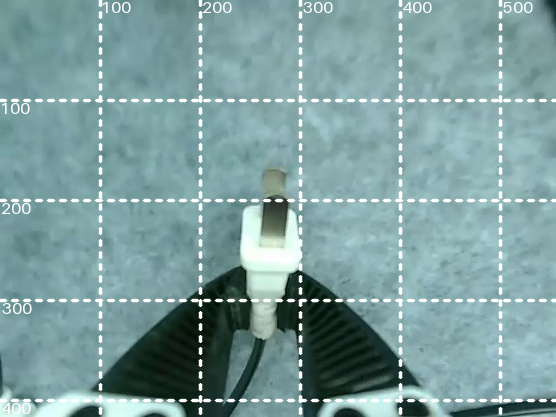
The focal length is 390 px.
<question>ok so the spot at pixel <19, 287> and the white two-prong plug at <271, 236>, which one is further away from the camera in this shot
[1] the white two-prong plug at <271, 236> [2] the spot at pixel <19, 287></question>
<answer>2</answer>
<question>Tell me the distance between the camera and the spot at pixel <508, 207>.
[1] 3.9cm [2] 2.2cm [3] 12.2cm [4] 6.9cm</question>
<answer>3</answer>
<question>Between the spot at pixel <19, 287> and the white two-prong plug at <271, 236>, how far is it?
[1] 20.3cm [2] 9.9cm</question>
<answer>2</answer>
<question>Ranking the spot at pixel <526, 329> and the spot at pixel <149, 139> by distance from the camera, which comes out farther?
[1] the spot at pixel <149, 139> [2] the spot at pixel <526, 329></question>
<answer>2</answer>
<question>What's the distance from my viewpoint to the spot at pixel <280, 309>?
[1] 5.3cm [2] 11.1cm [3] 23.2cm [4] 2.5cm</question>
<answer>2</answer>
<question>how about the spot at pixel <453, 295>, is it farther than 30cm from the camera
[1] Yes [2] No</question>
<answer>2</answer>
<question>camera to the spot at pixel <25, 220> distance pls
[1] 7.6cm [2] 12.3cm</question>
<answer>2</answer>
